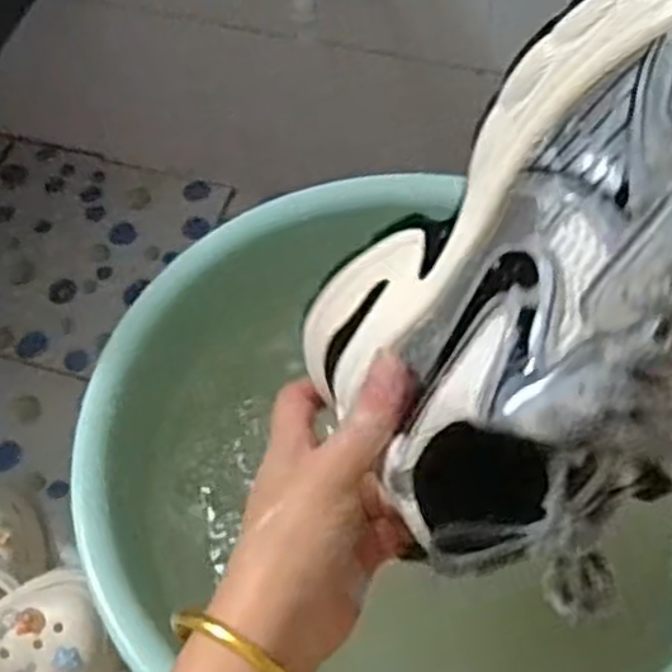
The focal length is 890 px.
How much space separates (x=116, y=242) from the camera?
3.446 ft

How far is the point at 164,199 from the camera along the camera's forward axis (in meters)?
1.063

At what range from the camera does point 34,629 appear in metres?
0.662

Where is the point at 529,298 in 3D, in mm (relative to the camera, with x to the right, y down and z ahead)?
(59, -11, 273)

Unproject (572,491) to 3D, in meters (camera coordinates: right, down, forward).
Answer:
(0.072, 0.047, 0.271)

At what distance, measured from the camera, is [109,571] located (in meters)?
0.418

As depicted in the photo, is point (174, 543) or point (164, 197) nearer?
point (174, 543)

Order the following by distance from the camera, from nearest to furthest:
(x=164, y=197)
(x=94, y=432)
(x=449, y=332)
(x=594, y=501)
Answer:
(x=594, y=501) → (x=449, y=332) → (x=94, y=432) → (x=164, y=197)

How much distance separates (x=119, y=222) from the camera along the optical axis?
1053 mm

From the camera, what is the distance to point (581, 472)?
0.884 feet

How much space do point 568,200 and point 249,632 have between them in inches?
6.81

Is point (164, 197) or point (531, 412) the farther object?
point (164, 197)

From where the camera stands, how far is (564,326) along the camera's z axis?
26.4cm

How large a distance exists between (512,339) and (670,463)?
0.202ft

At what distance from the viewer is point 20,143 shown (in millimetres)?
1122

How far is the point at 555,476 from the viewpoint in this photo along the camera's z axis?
26.7cm

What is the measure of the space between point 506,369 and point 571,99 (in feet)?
0.277

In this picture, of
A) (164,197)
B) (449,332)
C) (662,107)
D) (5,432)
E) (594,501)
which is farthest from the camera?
(164,197)

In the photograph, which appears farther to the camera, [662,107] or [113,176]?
[113,176]

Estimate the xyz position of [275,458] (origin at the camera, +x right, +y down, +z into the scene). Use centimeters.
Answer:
(-2.4, 4.8, 35.1)

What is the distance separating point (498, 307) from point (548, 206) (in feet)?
0.114

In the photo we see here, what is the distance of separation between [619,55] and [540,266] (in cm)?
6.5
